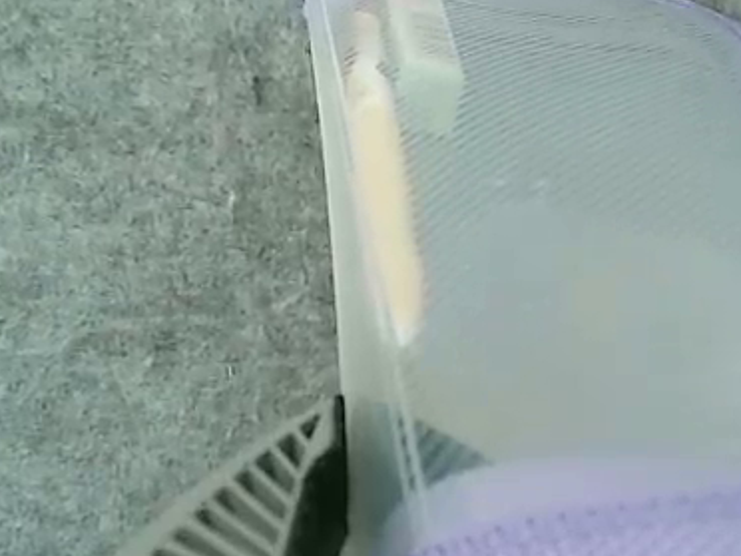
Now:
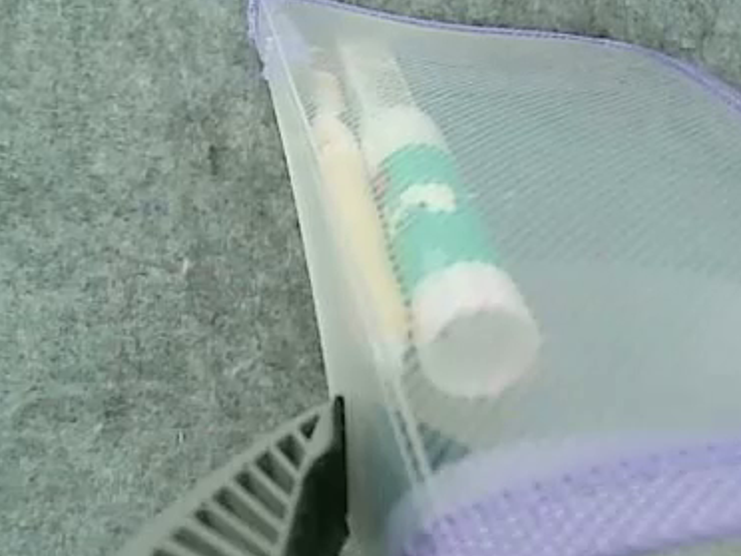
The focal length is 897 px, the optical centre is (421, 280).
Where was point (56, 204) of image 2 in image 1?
[101, 137]
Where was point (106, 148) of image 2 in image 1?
[150, 79]
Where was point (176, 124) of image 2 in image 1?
[219, 54]
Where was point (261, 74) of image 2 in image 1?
[302, 9]
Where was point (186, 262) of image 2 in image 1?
[232, 195]
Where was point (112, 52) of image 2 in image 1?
out of view
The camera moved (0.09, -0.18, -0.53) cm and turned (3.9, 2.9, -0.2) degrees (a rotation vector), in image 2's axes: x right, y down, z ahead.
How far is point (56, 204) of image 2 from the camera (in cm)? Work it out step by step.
Same point in image 1: (101, 137)
Lens distortion: small
Without the rotation = (101, 137) rotated by (-3.9, -2.9, 0.2) degrees = (52, 196)
Shift in y = 196 − 204 = -8 px, too small to triangulate
Depth ≈ 24.9 cm
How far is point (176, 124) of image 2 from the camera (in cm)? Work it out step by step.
Same point in image 1: (219, 54)
Lens distortion: small
Without the rotation = (219, 54) rotated by (-3.9, -2.9, 0.2) degrees = (175, 115)
Shift in y = 115 − 124 = -9 px, too small to triangulate
Depth ≈ 25.9 cm
